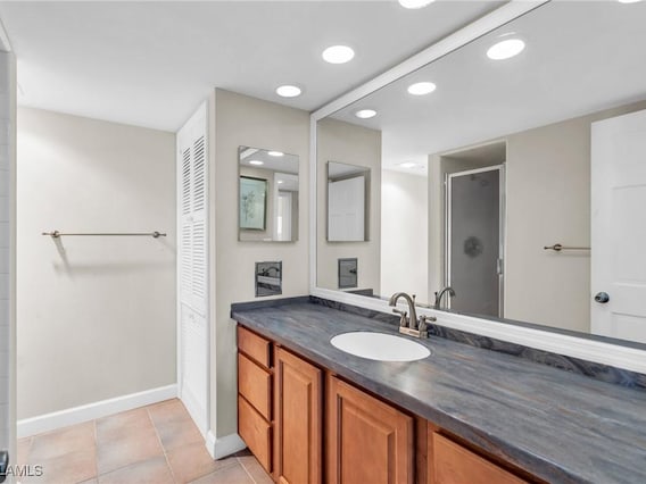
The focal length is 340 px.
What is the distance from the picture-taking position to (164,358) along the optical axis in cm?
287

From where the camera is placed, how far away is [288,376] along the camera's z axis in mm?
1627

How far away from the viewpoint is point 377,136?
6.94ft

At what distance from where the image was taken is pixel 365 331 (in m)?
1.76

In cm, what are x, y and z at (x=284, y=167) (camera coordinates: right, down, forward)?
(-26, -51, 235)

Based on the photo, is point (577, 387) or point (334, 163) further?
point (334, 163)

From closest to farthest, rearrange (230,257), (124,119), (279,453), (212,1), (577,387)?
(577,387) < (212,1) < (279,453) < (230,257) < (124,119)

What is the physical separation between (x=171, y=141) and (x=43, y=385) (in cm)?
202

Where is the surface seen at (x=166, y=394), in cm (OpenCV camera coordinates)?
(-129, 127, 286)

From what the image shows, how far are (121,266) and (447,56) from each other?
8.64 feet

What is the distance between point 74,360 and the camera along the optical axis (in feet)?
8.27

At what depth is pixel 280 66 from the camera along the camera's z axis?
71.6 inches

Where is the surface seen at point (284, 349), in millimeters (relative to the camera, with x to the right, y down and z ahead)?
(-185, 525, 1676)

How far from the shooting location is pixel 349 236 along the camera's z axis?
7.45ft

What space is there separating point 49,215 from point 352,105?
2225mm

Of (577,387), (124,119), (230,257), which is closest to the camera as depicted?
(577,387)

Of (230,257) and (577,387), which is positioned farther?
(230,257)

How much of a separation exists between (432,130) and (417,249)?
2.06 ft

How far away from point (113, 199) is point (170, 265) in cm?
66

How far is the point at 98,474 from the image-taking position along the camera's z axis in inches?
77.4

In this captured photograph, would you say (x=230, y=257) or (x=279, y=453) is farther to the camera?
(x=230, y=257)

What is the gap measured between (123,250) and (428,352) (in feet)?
7.89

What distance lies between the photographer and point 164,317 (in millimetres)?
2860
